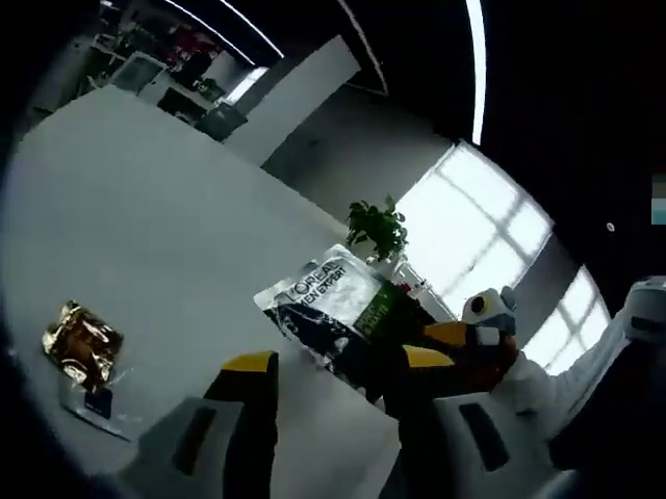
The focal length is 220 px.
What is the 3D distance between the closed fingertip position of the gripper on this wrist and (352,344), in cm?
3.3

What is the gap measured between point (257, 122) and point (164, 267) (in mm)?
2768

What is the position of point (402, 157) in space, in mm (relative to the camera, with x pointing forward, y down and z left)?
(2636, -1216, -851)

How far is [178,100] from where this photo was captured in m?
1.37

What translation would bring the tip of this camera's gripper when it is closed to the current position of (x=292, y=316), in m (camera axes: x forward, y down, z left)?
(0.023, -0.003, 0.029)

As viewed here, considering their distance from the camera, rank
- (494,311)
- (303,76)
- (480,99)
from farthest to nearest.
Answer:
(303,76)
(480,99)
(494,311)

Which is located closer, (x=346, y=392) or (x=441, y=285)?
(x=346, y=392)

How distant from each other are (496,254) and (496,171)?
110.9 centimetres

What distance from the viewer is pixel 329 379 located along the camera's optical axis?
0.875ft

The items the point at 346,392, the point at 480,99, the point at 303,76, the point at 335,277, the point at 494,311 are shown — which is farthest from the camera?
the point at 303,76

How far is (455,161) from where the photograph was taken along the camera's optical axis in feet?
7.95

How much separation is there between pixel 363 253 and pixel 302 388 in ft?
3.02

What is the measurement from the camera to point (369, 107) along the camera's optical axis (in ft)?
9.64

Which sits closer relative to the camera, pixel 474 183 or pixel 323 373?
pixel 323 373

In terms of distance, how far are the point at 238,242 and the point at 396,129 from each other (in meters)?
3.07

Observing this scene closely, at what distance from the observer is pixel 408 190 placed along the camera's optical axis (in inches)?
100.32

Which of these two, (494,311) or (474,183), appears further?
(474,183)

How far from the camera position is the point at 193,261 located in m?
0.24

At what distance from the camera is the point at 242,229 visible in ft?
1.38

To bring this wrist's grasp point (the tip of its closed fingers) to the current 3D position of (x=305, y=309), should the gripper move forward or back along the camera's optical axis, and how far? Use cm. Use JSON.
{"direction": "forward", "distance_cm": 2.9}

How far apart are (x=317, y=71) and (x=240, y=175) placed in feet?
8.29

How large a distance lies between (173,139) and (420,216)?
254.2 cm

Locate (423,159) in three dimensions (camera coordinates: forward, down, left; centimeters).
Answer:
(253.4, -116.9, -110.8)

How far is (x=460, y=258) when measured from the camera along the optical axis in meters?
2.24

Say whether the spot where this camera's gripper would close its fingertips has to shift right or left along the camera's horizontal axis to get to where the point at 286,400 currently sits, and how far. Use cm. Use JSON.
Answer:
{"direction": "left", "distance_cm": 5.2}

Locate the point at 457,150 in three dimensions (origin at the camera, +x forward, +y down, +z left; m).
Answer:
(2.425, -1.341, -1.614)

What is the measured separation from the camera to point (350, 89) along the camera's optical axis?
124.34 inches
